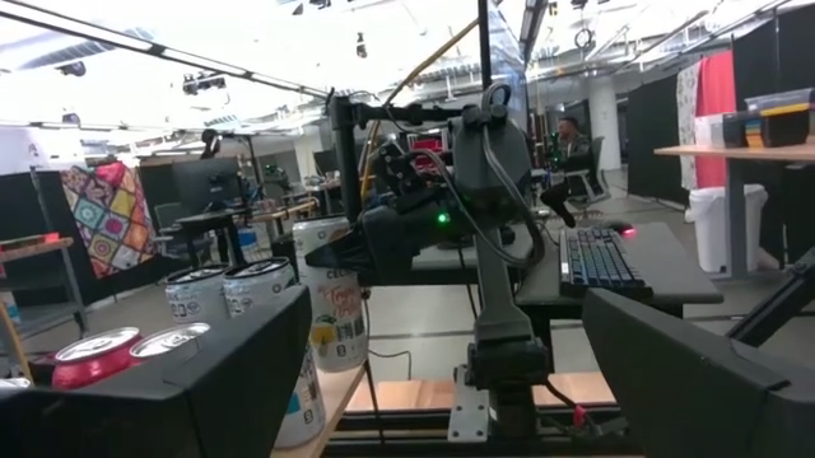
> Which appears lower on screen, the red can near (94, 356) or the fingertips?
the red can near (94, 356)
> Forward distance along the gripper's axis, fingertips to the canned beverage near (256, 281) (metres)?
about 0.195 m
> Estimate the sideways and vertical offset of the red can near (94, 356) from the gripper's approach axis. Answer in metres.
0.245 m to the left / 0.134 m down
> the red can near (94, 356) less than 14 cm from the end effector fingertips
nope
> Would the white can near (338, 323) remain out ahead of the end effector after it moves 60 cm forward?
nope
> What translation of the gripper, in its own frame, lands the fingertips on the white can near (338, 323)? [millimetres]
83 mm to the left / 166 mm down / 252 mm forward
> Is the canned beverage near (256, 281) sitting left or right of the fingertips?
left
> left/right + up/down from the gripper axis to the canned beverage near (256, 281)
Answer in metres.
0.133 m to the left / 0.092 m down
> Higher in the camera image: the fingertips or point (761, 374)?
the fingertips
